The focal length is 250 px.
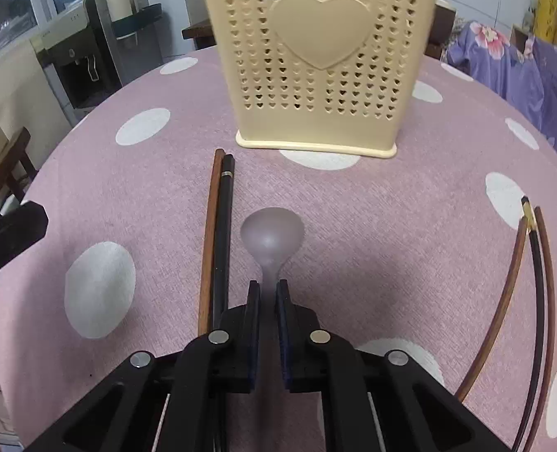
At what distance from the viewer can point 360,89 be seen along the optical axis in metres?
0.143

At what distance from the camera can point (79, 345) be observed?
0.362 feet

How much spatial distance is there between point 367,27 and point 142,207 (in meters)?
0.193

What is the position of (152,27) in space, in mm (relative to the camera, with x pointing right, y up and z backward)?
(-450, 727, -626)

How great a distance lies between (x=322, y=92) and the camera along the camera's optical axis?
0.150 meters

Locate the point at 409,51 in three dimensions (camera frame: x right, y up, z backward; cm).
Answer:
(8.0, 10.4, -11.0)

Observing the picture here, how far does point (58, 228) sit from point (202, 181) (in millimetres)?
146

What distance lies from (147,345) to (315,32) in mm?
199

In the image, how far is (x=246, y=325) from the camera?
0.093 metres

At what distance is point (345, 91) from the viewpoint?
0.148 metres

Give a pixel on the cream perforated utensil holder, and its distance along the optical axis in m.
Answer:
[318,60], 0.129 m

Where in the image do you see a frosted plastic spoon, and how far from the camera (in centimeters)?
(272, 233), 14.6 centimeters

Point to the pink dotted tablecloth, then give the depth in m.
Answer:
(143, 213), 0.166 m

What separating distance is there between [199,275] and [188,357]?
0.072 m

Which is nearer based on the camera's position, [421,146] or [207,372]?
[207,372]

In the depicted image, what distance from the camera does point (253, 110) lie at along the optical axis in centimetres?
17.0

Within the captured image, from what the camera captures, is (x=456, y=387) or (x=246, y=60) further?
(x=246, y=60)

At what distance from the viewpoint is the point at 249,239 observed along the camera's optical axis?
0.147 meters

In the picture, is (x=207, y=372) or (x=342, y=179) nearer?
(x=207, y=372)

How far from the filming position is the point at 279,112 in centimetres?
16.9
